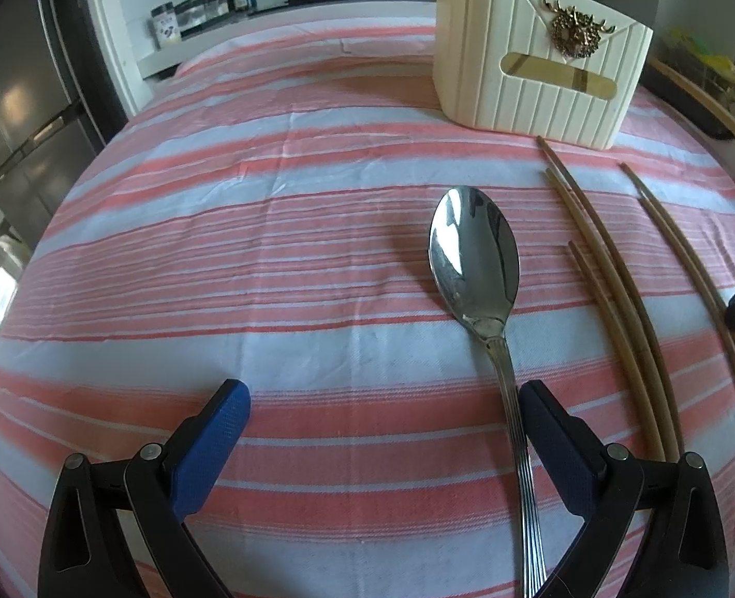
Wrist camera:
Identify whichever of the metal spoon at (481, 282) and the cream utensil holder at (535, 74) lies farther from the camera.
The cream utensil holder.

Please determine how far apart the metal spoon at (481, 282) and pixel (387, 536) are. No need to be exact. Say it as you would aloud.
Ten centimetres.

Please tell me the depth of pixel (387, 536) as seen from the camera. No need to be exact. Say it as you would aloud.
Eight centimetres.

Please estimate how far pixel (263, 256) lies from the cream utensil holder at (535, 74). No need to be exact. Say it as you would aloud.
Twenty-one centimetres.

